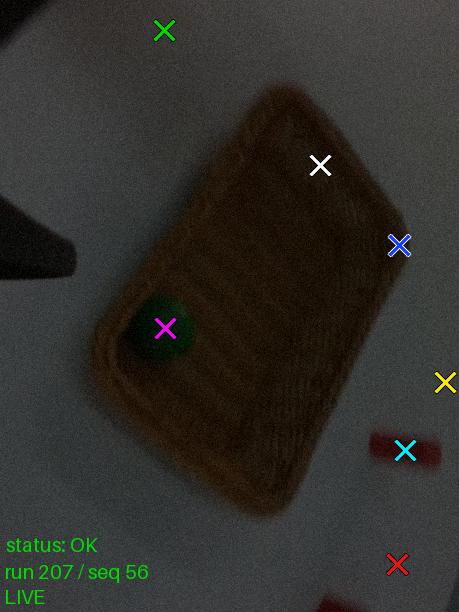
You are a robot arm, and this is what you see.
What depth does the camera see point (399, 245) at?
58.4 centimeters.
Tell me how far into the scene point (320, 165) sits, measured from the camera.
56.2 centimeters.
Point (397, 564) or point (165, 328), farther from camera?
Point (397, 564).
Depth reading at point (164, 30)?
50.1 centimeters.
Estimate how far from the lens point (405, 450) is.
61.6 centimeters.
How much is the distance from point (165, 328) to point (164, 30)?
23.2 centimeters.
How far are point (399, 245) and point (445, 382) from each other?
23.6 centimeters.
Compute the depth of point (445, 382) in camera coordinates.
75.0 centimeters.
